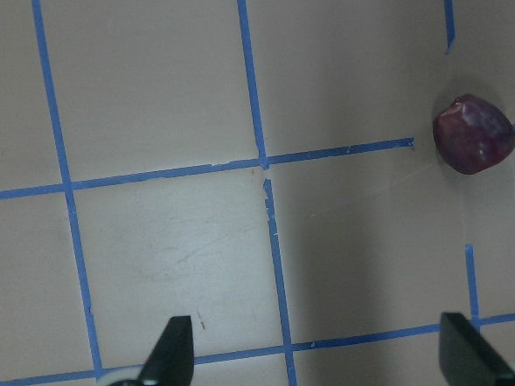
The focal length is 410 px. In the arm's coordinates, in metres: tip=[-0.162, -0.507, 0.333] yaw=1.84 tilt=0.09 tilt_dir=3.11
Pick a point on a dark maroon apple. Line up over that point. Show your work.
Dark maroon apple: pixel (473, 132)
Where the gripper would land: (287, 216)
Offset right in the picture ≈ 0.201 m
Offset up in the picture ≈ 0.095 m
Picture right, in the arm's axes = (cos(yaw), sin(yaw)) = (cos(1.84), sin(1.84)) = (-0.266, 0.964)
Picture up, in the arm's axes = (-sin(yaw), cos(yaw)) = (-0.964, -0.266)
Move = offset right × picture right + offset up × picture up = 0.201 × (-0.266, 0.964) + 0.095 × (-0.964, -0.266) = (-0.145, 0.168) m
Goal = tip + move = (-0.162, -0.507) + (-0.145, 0.168) = (-0.307, -0.339) m
Distance to move = √((-0.145)² + 0.168²) = 0.222 m
Lined up to begin with (within 0.02 m)? 0.222 ≥ 0.02, so no
